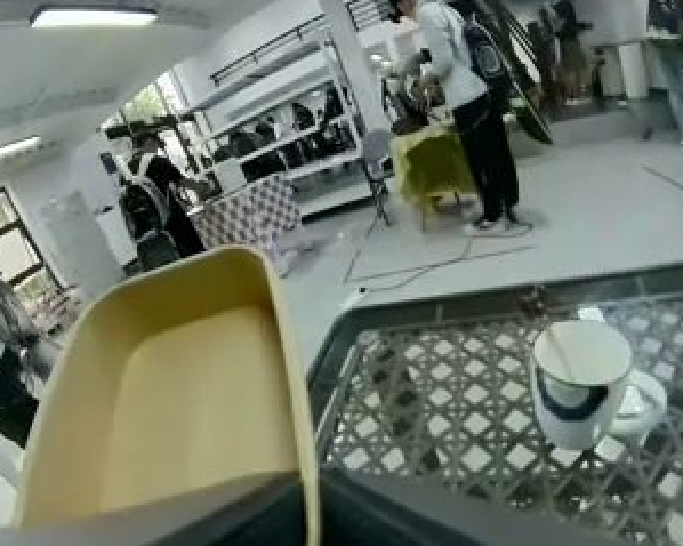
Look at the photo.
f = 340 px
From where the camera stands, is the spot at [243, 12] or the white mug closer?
Pretty sure it's the white mug.
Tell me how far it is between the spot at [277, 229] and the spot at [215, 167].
Roughly 0.74 m.
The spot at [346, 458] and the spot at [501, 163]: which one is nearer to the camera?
The spot at [346, 458].
